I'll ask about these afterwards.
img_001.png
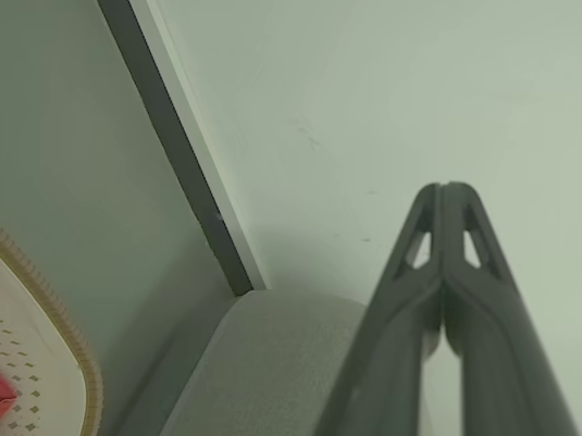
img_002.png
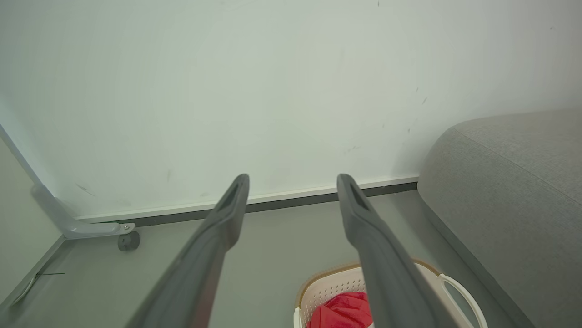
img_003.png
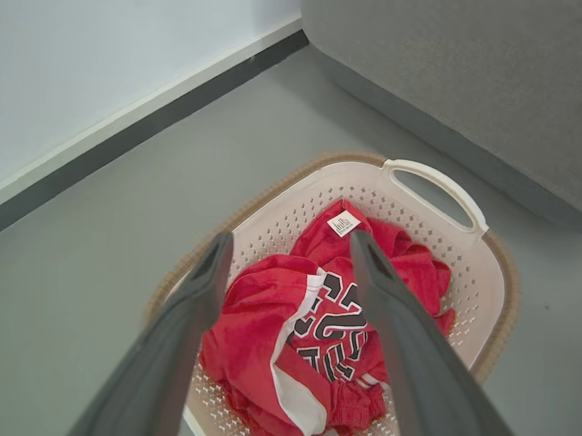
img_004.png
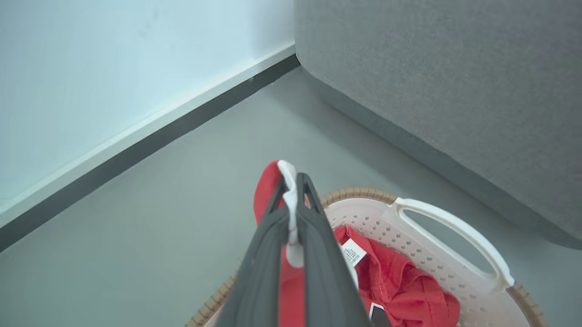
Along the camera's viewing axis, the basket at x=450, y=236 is 33.8 cm out.
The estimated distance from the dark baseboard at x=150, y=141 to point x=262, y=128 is 21.8 cm.
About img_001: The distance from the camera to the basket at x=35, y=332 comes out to 45.7 cm.
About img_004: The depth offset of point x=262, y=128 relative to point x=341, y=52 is 14.8 cm.
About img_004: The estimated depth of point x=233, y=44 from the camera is 41.8 cm.
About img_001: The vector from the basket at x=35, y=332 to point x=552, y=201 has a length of 57.6 cm.
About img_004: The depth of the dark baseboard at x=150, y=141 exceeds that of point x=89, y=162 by 6.3 cm.
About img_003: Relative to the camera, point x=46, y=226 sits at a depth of 46.1 cm.
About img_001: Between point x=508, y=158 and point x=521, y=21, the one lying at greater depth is point x=508, y=158.
